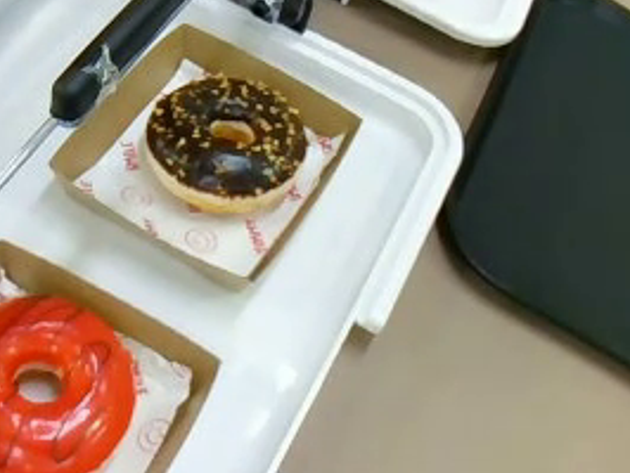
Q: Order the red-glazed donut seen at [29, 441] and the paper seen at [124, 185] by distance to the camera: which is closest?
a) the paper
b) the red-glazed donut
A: b
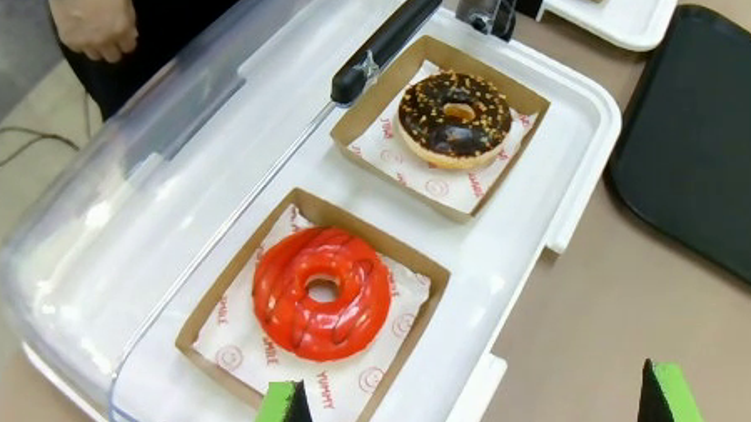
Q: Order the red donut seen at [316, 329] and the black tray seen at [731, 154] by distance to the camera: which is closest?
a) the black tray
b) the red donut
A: b
